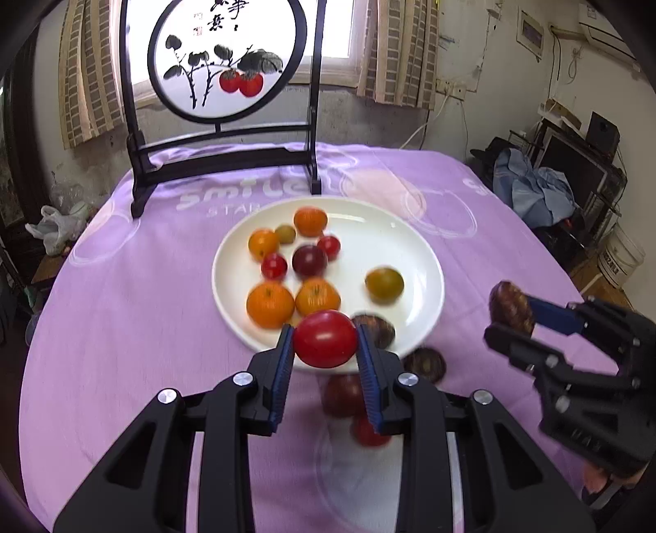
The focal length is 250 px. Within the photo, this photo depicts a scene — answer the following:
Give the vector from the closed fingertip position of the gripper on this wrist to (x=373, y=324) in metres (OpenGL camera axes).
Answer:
(0.043, -0.013, -0.085)

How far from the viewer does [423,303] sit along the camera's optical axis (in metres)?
0.26

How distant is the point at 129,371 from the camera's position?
18.4cm

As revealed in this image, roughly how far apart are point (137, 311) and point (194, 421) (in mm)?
243

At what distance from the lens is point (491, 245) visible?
14.14 inches

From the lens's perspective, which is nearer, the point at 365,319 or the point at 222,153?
the point at 365,319

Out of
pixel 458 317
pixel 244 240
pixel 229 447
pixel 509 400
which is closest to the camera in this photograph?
pixel 229 447

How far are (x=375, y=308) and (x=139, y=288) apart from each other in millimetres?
285

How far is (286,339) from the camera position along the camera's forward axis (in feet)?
0.35

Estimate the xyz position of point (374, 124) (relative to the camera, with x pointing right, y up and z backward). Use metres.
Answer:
(0.227, 0.659, -0.988)

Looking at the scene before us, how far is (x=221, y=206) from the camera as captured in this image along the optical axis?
1.206 ft

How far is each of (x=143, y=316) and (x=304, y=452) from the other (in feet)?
0.72

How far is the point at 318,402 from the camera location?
0.644 feet

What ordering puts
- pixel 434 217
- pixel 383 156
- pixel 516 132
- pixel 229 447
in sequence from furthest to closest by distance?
pixel 516 132 → pixel 383 156 → pixel 434 217 → pixel 229 447

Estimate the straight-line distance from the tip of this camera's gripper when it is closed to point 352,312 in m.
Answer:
0.13

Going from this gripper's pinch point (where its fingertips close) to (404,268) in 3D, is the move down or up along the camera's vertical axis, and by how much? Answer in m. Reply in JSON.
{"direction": "up", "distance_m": 0.037}

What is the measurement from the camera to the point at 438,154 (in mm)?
598

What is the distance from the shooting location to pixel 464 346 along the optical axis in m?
0.24

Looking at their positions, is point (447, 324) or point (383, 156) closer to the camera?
point (447, 324)

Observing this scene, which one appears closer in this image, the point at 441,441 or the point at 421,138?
the point at 441,441

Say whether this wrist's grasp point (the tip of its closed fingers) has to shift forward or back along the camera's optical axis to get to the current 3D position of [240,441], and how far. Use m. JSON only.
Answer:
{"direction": "back", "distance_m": 0.078}

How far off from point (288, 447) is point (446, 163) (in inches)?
26.56

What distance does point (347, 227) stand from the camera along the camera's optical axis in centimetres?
34.8

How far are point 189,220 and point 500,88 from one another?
1.56 m

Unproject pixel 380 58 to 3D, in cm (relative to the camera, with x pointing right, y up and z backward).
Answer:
(19.0, 71.6, -61.5)

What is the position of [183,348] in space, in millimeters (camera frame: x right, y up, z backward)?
(-139, -77, -214)

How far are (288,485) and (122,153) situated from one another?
4.245 ft
